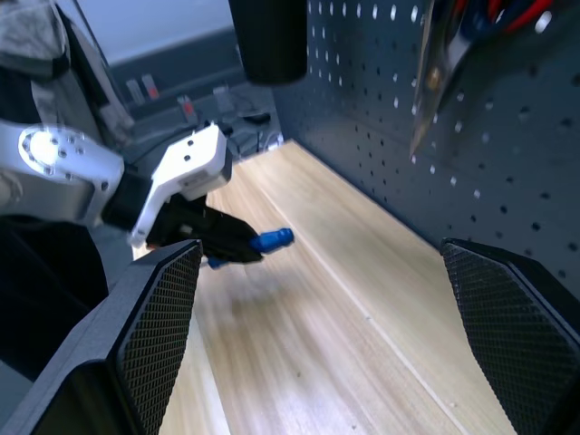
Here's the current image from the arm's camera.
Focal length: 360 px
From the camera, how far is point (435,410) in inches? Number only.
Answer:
9.6
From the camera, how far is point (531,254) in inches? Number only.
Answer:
9.5
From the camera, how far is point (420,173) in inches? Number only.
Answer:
12.9
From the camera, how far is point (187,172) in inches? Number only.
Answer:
9.6
